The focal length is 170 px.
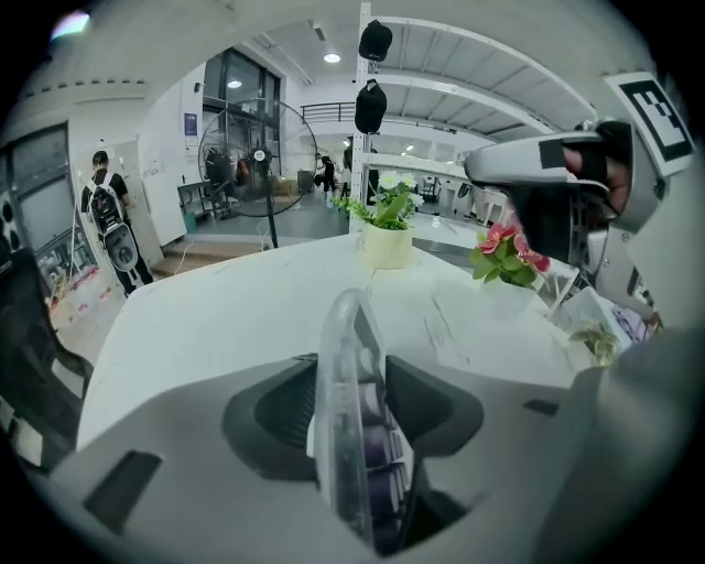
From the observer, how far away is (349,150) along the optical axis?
1.713 meters

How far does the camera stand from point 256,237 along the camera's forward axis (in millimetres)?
1756

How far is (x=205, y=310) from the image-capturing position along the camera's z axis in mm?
212

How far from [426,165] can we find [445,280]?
71.5 centimetres

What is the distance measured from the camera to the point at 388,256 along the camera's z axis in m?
0.320

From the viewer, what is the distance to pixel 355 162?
729mm

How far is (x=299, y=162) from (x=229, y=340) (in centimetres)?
121.1

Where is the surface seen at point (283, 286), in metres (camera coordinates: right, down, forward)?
(-0.121, 0.013, 0.272)

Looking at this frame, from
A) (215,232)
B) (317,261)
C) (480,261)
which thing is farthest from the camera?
(215,232)

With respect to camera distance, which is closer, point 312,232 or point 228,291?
point 228,291

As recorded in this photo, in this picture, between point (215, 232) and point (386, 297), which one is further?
point (215, 232)

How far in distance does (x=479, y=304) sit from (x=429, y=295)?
0.308 feet

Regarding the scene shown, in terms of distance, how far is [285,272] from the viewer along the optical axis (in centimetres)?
31.1

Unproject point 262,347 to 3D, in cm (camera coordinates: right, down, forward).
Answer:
(-10.7, 8.0, 17.3)

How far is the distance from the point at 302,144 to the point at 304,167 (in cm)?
16.0

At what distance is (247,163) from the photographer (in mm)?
843

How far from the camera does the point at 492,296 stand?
262 millimetres

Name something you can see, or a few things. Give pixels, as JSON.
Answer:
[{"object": "calculator", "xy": [355, 441]}]
